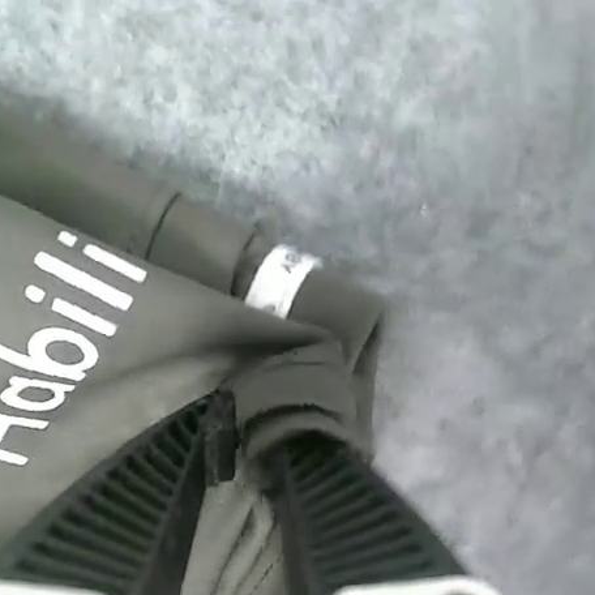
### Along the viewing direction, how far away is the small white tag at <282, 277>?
Approx. 13.2 cm.

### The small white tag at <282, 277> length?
Approx. 1.5 cm.

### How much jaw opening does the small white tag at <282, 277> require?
Approx. 1.0 cm.

